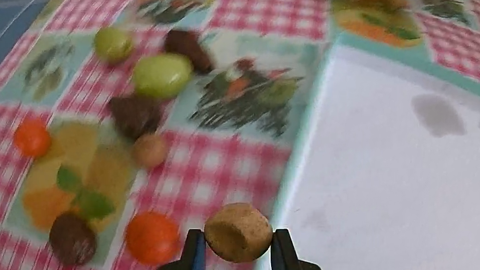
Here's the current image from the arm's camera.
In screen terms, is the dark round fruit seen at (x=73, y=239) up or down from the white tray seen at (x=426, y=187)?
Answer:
down
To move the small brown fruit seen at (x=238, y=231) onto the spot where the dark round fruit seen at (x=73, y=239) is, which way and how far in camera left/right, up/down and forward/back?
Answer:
left: 10.8 centimeters, then down: 2.6 centimeters, then forward: 6.7 centimeters
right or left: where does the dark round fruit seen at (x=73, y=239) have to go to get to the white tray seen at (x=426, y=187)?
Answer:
right
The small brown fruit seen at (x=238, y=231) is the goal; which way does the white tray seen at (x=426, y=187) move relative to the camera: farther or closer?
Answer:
closer
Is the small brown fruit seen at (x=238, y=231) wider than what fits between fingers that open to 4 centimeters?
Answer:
no
